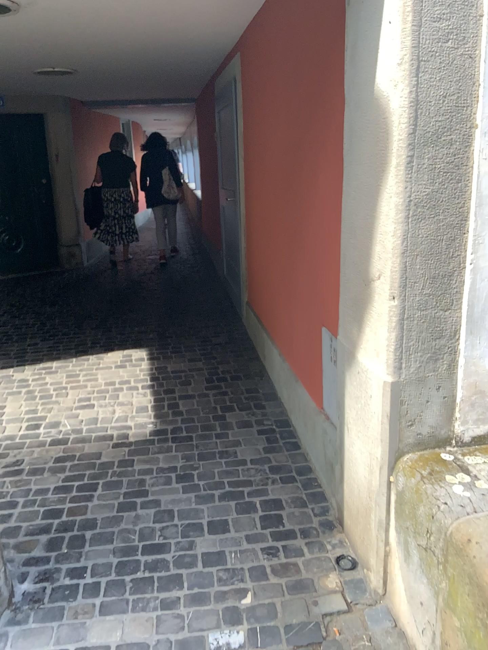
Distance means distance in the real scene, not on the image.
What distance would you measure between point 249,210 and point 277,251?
891 mm

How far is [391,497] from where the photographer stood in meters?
1.64

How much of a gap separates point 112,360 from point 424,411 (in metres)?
2.73

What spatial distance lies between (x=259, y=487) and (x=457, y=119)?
1697 millimetres

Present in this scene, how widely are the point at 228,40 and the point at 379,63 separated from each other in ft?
8.90

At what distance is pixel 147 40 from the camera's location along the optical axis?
3.70 metres

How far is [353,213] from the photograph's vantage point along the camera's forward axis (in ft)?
5.73

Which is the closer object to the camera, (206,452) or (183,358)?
(206,452)

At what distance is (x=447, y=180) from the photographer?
4.73 ft

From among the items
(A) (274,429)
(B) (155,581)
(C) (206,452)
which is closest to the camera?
(B) (155,581)

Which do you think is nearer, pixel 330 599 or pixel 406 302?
pixel 406 302

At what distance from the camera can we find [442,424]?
1.65m

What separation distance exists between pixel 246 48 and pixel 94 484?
2.84 m

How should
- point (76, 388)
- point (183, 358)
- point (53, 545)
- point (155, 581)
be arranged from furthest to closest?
point (183, 358) > point (76, 388) > point (53, 545) > point (155, 581)

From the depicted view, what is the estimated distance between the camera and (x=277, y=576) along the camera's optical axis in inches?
76.3

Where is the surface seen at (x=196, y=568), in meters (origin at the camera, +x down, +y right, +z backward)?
(0.91, -0.17, -1.98)

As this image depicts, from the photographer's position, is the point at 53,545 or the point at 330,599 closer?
the point at 330,599

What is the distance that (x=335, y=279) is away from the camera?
211 centimetres

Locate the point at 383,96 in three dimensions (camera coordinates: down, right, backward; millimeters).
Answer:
(-600, 382, -1477)

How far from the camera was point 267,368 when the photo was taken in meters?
3.62

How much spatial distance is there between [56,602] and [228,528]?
0.68 meters

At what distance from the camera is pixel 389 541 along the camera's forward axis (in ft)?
5.42

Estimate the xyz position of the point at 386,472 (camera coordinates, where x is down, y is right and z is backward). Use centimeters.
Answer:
(47, 44, -167)
